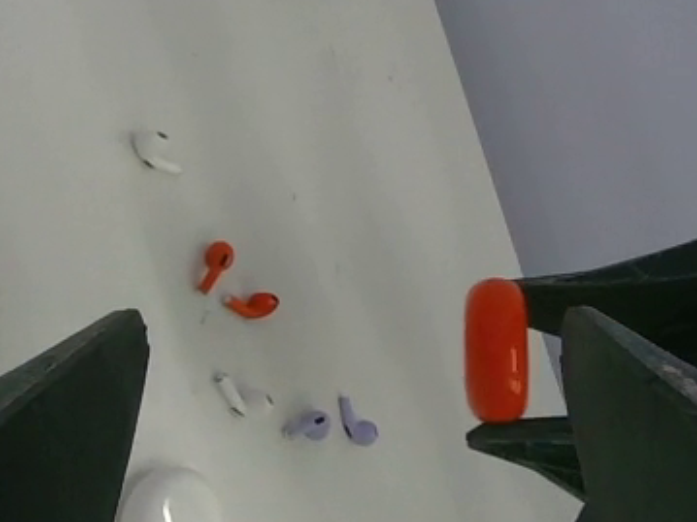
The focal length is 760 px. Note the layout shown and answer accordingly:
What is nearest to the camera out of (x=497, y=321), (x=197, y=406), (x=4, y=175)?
(x=497, y=321)

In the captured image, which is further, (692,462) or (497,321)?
(497,321)

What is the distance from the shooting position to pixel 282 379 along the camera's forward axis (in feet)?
1.404

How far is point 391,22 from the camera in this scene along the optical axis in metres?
0.700

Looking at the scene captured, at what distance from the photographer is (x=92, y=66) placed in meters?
0.363

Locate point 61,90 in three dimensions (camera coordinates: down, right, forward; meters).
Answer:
(-0.078, -0.132, 0.344)

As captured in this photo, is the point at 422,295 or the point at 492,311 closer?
the point at 492,311

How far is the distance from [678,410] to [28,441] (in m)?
0.082

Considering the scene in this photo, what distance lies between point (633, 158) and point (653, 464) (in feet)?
2.508

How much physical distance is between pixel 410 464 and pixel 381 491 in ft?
0.149

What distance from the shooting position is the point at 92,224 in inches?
13.37

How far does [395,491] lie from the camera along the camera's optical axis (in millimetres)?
495

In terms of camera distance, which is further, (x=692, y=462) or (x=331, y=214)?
(x=331, y=214)

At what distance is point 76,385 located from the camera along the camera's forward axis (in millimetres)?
115

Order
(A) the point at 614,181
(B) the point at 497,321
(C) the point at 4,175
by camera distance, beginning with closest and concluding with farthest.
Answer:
(B) the point at 497,321 < (C) the point at 4,175 < (A) the point at 614,181

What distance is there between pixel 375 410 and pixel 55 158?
0.266 metres

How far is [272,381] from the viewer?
1.380 ft

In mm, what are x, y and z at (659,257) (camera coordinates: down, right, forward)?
(-1, 109, 263)

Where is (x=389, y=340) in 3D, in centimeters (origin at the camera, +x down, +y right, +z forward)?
(5.6, 2.9, 54.2)

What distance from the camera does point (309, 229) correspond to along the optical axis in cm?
49.1

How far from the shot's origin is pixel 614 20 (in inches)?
31.13

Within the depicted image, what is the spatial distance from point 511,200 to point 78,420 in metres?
0.799

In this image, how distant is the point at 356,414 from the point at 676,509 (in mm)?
392
